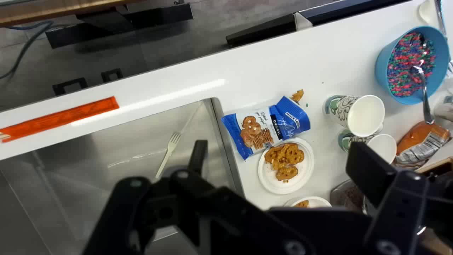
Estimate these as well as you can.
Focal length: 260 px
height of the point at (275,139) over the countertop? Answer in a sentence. The point at (275,139) is 5.5cm above the countertop.
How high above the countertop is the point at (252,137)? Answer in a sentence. The point at (252,137) is 4.2cm above the countertop.
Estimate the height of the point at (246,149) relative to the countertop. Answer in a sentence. Relative to the countertop, the height of the point at (246,149) is 2.7cm.
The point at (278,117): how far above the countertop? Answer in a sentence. The point at (278,117) is 6.2cm above the countertop.
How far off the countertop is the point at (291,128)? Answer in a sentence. Measured up from the countertop, the point at (291,128) is at 7.1cm.
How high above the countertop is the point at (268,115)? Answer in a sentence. Relative to the countertop, the height of the point at (268,115) is 5.4cm.
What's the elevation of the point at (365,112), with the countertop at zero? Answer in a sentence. The point at (365,112) is 10.6cm above the countertop.
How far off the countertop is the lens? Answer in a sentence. The lens's height over the countertop is 55.8cm.
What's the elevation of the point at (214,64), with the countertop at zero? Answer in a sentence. Relative to the countertop, the height of the point at (214,64) is 0.0cm.
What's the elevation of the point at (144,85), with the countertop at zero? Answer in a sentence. Measured up from the countertop, the point at (144,85) is at 0.0cm.
